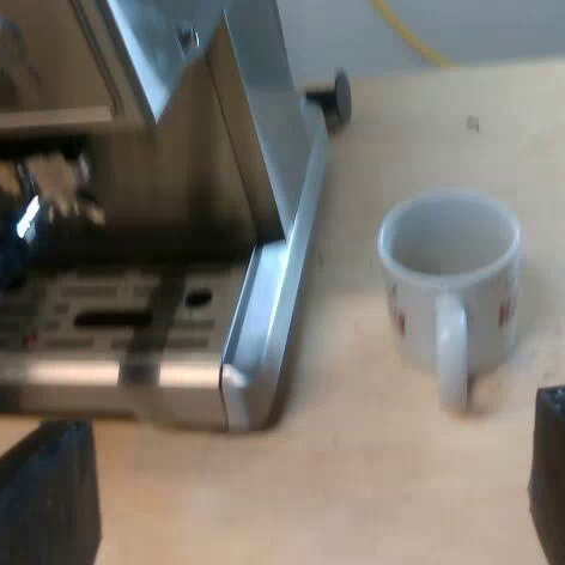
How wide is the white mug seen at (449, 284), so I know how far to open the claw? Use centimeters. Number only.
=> 7.6
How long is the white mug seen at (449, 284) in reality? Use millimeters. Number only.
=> 132
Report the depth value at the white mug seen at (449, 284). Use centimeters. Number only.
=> 40.3
